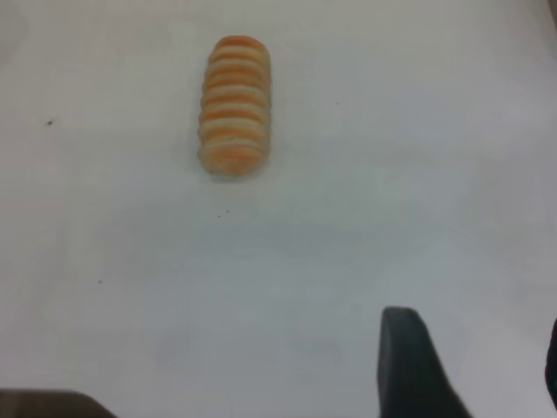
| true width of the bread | 2.4 inches |
